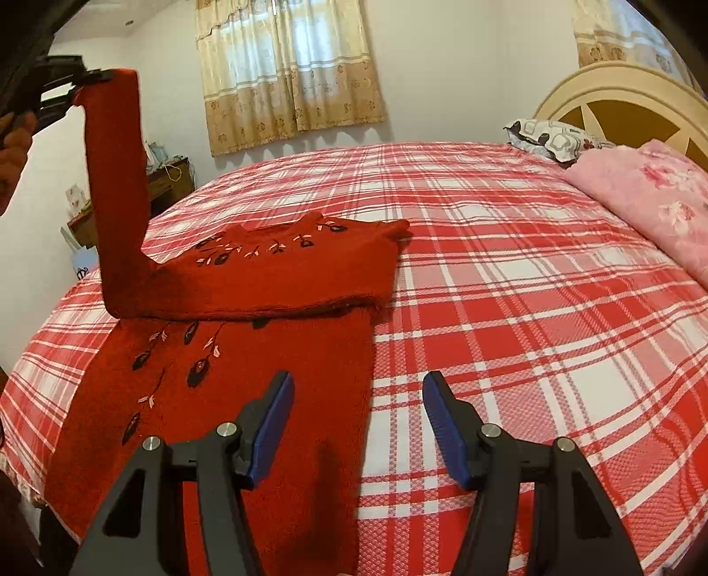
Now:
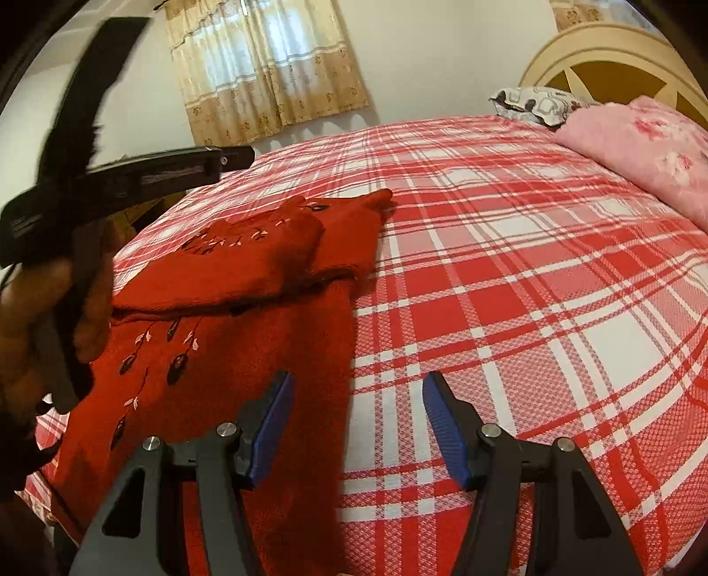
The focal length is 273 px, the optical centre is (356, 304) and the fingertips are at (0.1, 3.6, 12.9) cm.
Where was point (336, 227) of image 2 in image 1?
[356, 253]
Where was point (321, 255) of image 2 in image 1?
[341, 280]
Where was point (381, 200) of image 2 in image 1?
[398, 231]
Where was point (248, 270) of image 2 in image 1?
[266, 283]
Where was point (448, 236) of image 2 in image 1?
[459, 274]
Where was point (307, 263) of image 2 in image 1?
[327, 286]
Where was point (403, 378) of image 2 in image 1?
[415, 400]
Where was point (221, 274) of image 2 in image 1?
[238, 283]
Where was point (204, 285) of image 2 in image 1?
[221, 292]
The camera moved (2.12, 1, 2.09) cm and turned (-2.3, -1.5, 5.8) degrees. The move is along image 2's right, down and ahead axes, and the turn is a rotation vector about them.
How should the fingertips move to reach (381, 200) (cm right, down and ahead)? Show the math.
Same point in image 1: (398, 231)
Lens distortion: small
With the camera's turn undone = (398, 231) rotated by (2.3, 1.5, -5.8) degrees = (398, 214)
Disparity in x = 398 − 381 = 17 px
Pixels from centre = 398 − 356 = 42 px
Depth = (focal length × move right − pixels from centre × move ahead) ÷ disparity = (273 × 2.12 − 42 × 2.09) ÷ 17 = (578.76 − 87.78) ÷ 17 = 490.98 ÷ 17 = 28.9 cm
Right of the camera ≈ 2.8 cm
Down from the camera ≈ -11.7 cm
Offset = (right, down, depth) − fingertips = (2.8, -11.7, 28.9) − (0.1, 3.6, 12.9) = (2.7, -15.3, 16.0) cm
Would closing now pinch that exact spot? no
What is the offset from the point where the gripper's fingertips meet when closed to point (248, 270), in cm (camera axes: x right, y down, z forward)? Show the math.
Same point in image 1: (266, 283)
Lens distortion: too large to triangulate
Estimated depth ≈ 24.4 cm
Right of the camera ≈ -10.3 cm
Down from the camera ≈ -3.2 cm
Offset = (right, down, depth) − fingertips = (-10.3, -3.2, 24.4) − (0.1, 3.6, 12.9) = (-10.4, -6.8, 11.5) cm
Would closing now pinch that exact spot? no
